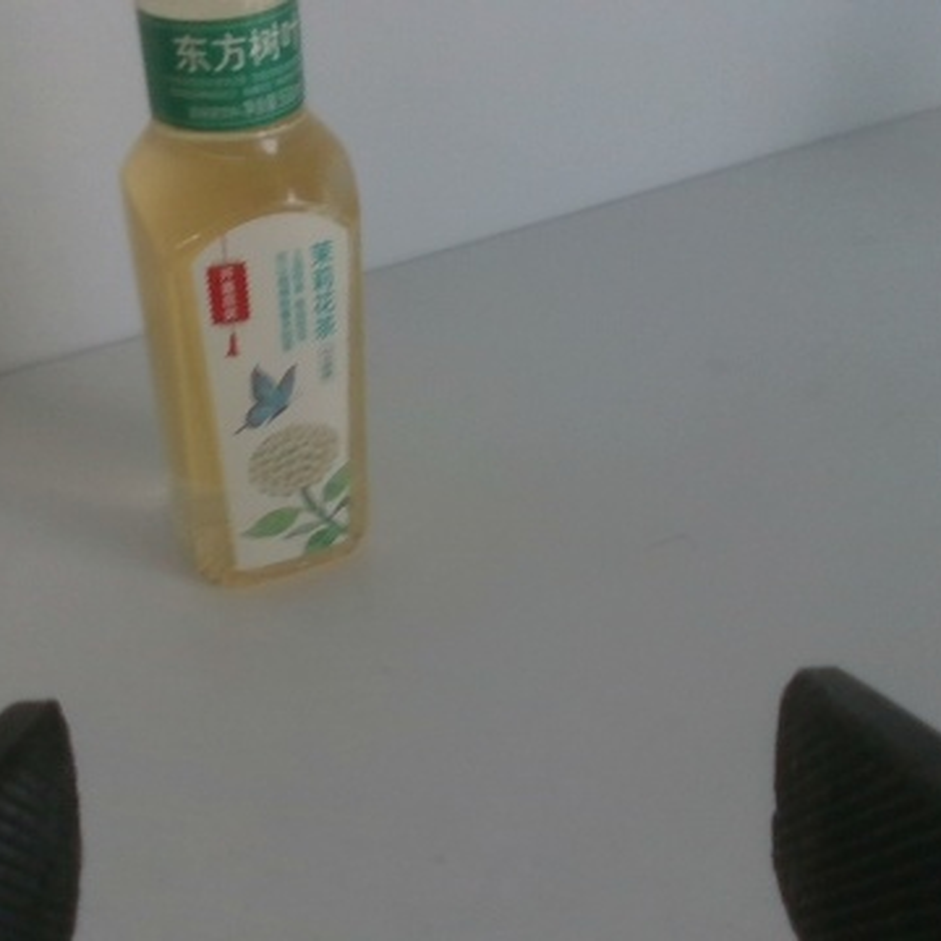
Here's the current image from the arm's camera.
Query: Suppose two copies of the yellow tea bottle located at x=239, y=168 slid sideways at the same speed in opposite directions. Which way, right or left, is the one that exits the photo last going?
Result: right
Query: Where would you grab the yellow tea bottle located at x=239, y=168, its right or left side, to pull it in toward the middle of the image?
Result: right
